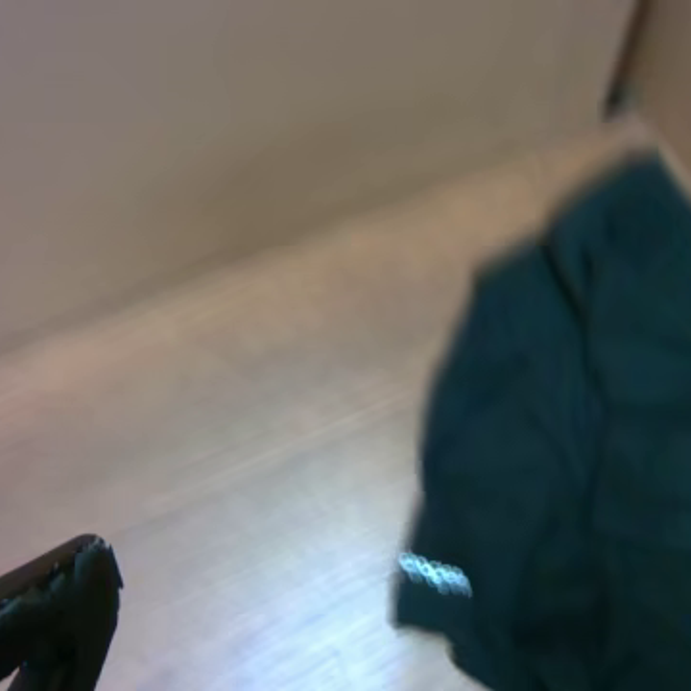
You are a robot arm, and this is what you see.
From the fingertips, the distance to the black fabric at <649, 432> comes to 0.337 metres.
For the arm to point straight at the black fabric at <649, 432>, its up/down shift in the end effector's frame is 0.144 metres down.
